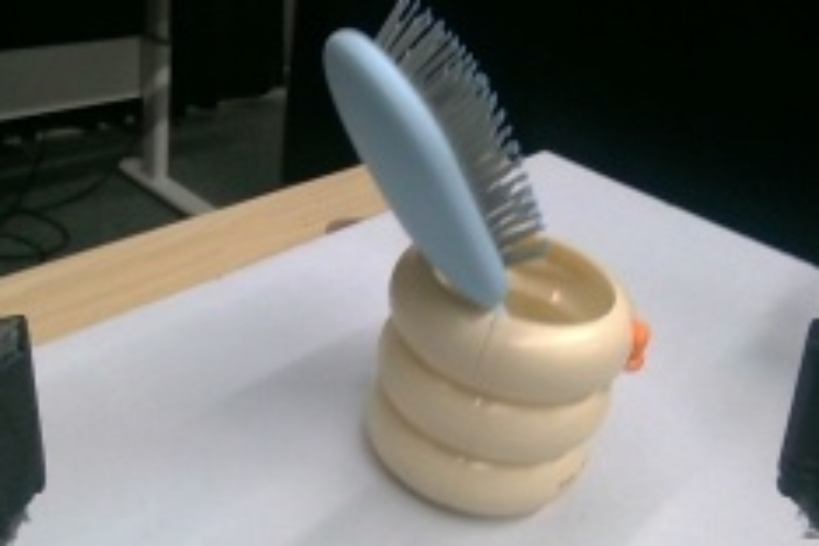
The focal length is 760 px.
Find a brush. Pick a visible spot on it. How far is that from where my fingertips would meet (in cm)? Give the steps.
Where the fingertips would meet: at (407, 344), depth ~ 11.4 cm
Brush: at (421, 117), depth ~ 22.1 cm
Ahead = object depth - fingertip depth = 22.1 - 11.4 = 10.7 cm
Right of the fingertips ~ 1.3 cm
Down from the fingertips ~ -5.9 cm
Straight-line distance = sqrt(ahead**2 + right**2 + down**2) = sqrt(10.7**2 + 1.3**2 + (-5.9)**2) = 12.3 cm
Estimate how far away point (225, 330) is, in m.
0.418
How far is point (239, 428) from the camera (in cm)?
35.6
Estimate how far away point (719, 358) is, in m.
0.471
